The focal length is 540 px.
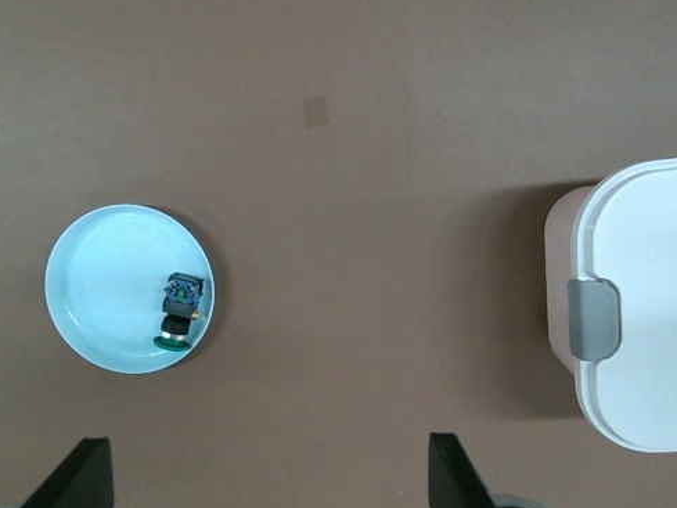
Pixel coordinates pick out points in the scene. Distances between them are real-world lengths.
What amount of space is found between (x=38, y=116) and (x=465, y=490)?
0.591 meters

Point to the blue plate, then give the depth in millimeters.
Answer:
(97, 306), 578 millimeters

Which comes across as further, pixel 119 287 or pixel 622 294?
pixel 119 287

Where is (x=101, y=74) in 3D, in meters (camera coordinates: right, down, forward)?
(-0.250, -0.190, 0.546)

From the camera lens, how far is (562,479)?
614mm

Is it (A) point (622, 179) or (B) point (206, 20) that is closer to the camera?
(A) point (622, 179)

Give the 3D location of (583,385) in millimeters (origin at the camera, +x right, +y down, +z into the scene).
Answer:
(196, 106, 444)

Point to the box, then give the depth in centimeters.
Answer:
(670, 306), 42.9 centimeters

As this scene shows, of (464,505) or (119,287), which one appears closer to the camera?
(464,505)

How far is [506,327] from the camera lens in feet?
1.931

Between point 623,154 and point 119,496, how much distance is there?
0.671m

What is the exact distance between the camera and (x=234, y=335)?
58.7cm

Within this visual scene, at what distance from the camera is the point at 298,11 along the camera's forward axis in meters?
0.541

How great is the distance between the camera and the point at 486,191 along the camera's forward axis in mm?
569

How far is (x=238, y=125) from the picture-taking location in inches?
21.88

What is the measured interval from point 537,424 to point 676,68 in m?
0.397

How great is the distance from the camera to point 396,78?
1.809ft

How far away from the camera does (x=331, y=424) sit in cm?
60.2

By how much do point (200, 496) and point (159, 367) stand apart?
16.6cm
